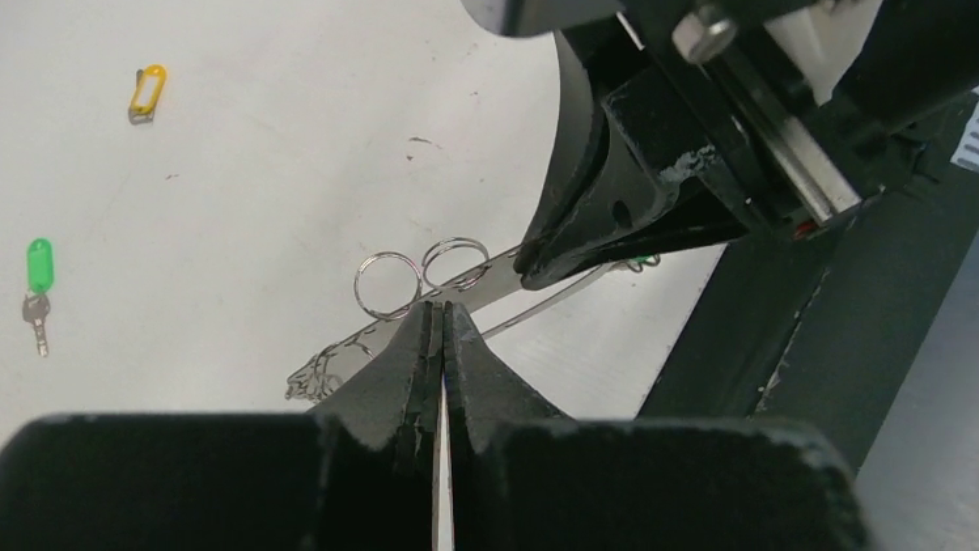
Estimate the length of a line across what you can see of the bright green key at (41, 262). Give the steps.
True span ≈ 4.8 cm
Endpoints: (41, 238), (41, 293)
Apparent span = 293 - 238 = 55 px
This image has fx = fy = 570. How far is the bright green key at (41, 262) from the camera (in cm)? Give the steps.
Distance = focal length · true span / apparent span = 570 · 4.8 / 55 = 49.7 cm
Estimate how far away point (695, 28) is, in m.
0.074
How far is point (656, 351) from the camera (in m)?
0.386
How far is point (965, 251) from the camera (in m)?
0.365
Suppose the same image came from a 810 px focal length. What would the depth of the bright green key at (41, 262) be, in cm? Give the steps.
Distance = focal length · true span / apparent span = 810 · 4.8 / 55 = 70.7 cm
